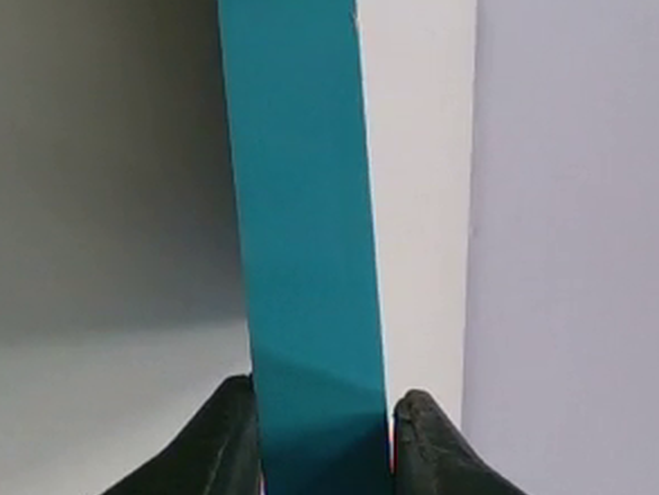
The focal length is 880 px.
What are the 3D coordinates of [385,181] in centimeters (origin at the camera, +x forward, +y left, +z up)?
(51.8, -3.3, 3.8)

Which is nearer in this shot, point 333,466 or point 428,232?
point 333,466

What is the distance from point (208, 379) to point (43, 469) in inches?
3.48

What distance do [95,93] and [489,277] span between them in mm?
418

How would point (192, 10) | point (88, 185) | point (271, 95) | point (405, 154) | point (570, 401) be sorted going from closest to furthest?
point (271, 95)
point (88, 185)
point (192, 10)
point (405, 154)
point (570, 401)

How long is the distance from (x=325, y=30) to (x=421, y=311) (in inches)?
17.96

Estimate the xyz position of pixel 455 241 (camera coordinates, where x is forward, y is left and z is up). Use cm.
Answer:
(62.8, -9.0, 0.3)

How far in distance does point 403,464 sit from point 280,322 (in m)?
0.027

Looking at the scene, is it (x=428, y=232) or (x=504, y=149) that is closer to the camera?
(x=428, y=232)

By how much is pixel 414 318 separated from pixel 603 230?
16.6 centimetres

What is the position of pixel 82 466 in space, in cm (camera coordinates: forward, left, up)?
(28.1, 8.0, -7.1)

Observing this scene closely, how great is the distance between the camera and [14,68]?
0.264 m

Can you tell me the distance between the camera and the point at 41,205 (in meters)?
0.272

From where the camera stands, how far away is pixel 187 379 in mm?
332

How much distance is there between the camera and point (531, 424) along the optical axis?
621 millimetres

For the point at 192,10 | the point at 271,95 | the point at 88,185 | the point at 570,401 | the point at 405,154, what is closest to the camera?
the point at 271,95

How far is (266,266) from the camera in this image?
4.87 inches

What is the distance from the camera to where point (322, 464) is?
0.127 m

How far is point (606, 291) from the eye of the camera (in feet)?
2.016

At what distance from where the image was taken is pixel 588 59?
2.133 feet

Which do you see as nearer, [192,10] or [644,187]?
[192,10]

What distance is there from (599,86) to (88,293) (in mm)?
467

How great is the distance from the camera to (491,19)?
694 mm
